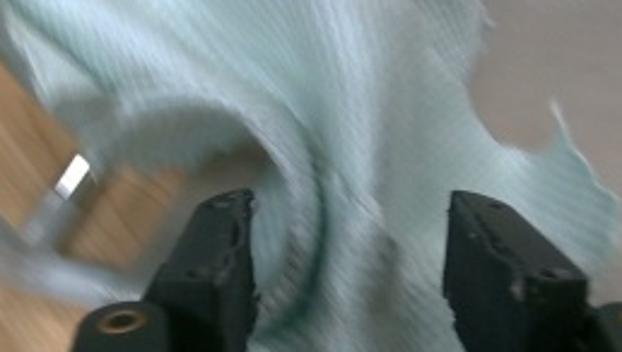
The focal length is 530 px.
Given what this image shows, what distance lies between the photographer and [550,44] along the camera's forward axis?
188 mm

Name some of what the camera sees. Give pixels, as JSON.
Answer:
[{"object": "cloth", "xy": [329, 97]}]

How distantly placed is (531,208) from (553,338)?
0.070 metres

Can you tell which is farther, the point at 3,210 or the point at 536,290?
the point at 3,210

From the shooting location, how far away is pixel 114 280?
0.133 meters

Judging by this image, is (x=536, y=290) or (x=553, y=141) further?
(x=553, y=141)

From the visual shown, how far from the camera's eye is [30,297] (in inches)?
5.43

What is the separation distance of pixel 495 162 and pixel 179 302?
4.08 inches

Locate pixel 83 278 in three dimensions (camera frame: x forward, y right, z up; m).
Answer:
(0.138, -0.061, -0.027)

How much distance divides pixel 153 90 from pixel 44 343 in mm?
75

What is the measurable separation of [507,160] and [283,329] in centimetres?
8.4

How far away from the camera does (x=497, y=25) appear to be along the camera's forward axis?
0.647ft

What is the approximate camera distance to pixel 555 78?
0.178 m

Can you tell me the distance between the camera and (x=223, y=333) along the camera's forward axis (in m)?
0.067

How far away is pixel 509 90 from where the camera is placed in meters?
0.175

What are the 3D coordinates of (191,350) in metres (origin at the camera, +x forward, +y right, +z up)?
(0.067, -0.016, -0.023)

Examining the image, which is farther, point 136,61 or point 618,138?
point 618,138

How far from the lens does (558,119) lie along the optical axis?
16.6 cm
